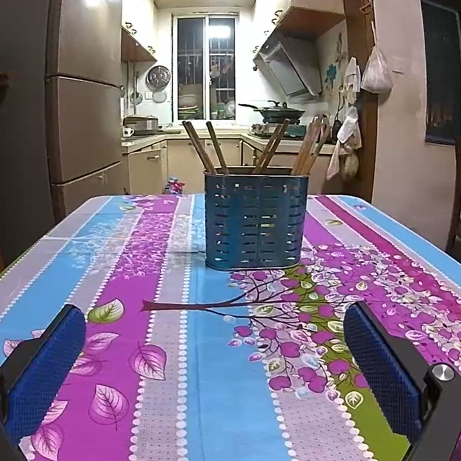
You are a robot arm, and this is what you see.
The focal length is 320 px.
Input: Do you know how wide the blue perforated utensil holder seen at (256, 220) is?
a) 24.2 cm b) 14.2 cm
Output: b
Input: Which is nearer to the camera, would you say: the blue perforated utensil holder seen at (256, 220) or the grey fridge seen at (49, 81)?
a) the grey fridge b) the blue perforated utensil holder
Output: b
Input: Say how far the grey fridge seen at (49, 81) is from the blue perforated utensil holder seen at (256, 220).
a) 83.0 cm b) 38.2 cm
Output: a
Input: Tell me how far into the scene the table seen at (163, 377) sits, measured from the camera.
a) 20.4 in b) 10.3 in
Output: b
